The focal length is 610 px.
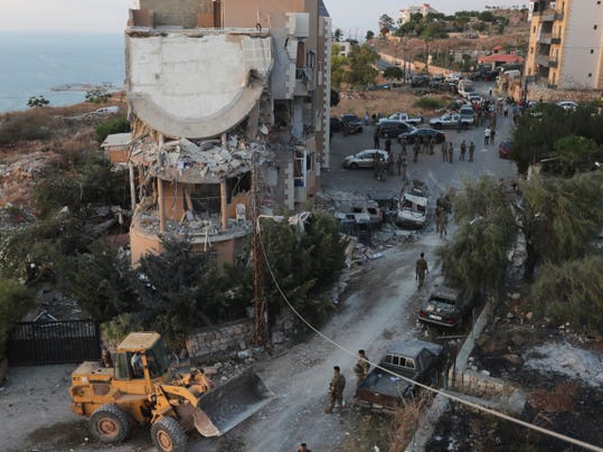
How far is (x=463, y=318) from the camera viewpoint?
58.2 ft

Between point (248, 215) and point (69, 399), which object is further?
point (248, 215)

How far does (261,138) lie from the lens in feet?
72.1

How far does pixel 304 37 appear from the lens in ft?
77.5

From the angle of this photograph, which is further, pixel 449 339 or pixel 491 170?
pixel 491 170

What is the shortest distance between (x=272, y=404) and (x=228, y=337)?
3.11 meters

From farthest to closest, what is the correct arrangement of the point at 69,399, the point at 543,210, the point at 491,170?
the point at 491,170, the point at 543,210, the point at 69,399

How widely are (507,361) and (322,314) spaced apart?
560 cm

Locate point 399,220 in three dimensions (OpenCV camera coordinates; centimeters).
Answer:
(427, -22, 2649)

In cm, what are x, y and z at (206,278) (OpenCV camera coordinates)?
(-251, 137, 1618)

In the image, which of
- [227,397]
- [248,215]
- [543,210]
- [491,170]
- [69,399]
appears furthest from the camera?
[491,170]

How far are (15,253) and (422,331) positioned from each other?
1384cm

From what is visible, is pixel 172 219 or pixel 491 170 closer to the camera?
pixel 172 219

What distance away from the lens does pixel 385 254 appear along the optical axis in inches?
934

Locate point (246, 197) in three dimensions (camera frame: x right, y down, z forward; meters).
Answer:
(-1.96, -1.02, 21.85)

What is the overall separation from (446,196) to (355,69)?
51925 mm

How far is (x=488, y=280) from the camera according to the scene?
1765 cm

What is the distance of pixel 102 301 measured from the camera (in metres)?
16.7

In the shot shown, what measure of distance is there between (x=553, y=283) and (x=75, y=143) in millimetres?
33123

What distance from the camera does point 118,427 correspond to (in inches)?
496

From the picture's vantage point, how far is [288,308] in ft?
57.2

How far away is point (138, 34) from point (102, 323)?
1057 cm

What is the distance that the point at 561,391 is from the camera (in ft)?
42.4
